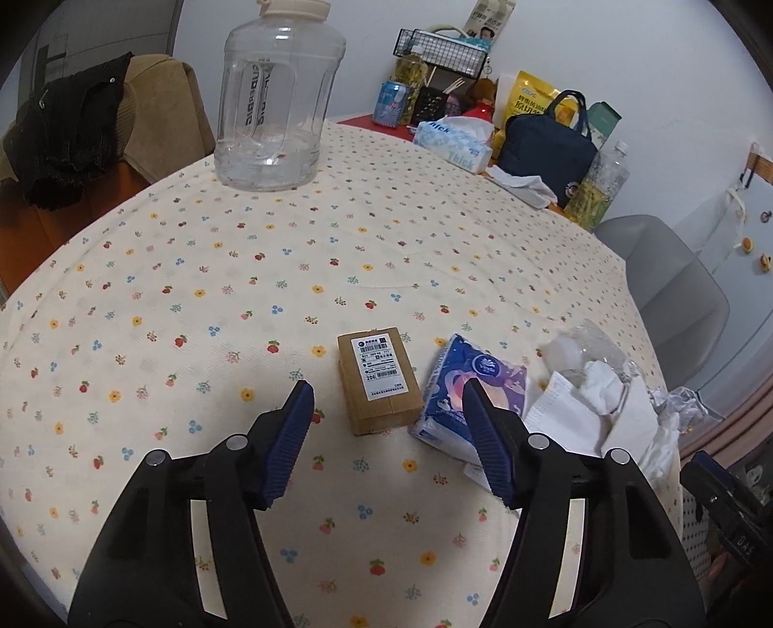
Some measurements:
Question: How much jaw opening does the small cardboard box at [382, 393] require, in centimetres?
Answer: about 3.4 cm

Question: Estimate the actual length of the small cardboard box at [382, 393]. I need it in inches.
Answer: about 1.9 in

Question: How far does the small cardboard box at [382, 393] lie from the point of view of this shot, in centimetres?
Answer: about 12.9 cm

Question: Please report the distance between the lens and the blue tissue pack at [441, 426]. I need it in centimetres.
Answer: about 13.5 cm

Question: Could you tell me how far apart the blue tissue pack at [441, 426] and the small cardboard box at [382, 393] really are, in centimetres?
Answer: about 3.5 cm

